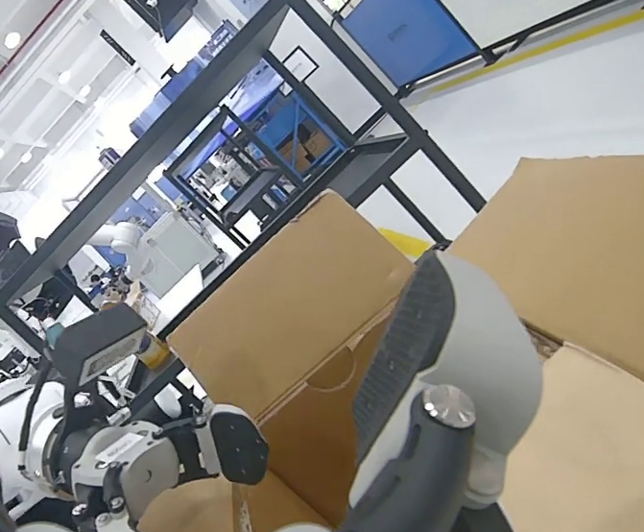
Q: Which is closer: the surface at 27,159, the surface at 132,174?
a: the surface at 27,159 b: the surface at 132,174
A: b
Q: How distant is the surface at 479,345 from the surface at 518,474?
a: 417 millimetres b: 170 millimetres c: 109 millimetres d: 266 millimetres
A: b
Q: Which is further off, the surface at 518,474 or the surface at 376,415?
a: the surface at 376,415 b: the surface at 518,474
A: b
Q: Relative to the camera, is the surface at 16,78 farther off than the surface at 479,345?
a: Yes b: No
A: a
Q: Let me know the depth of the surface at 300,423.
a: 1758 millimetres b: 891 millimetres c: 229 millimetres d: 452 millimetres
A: d
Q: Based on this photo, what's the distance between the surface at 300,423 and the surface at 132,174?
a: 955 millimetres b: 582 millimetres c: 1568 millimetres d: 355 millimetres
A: b
